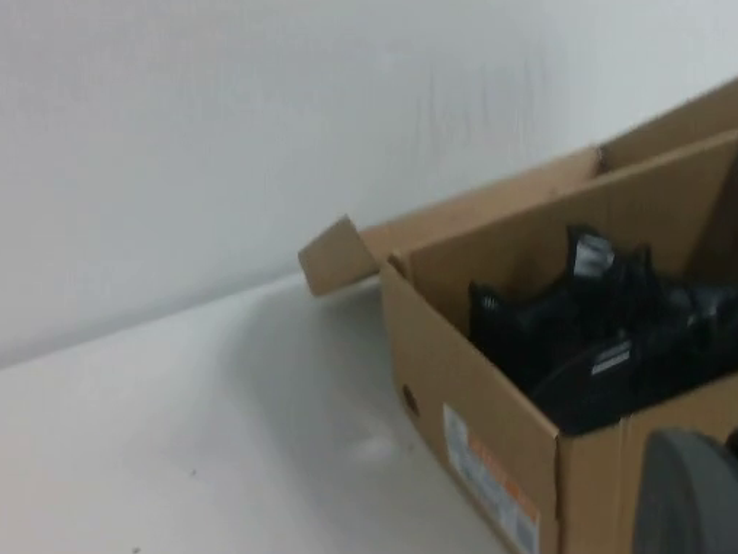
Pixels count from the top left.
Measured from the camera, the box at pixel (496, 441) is 48.5 centimetres away.
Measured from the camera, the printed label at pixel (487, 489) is 52.1 centimetres away.
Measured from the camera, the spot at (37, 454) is 65.6 centimetres away.
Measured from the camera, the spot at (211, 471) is 61.7 centimetres away.
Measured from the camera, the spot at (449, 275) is 60.6 centimetres away.
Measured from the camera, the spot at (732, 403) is 45.3 centimetres away.
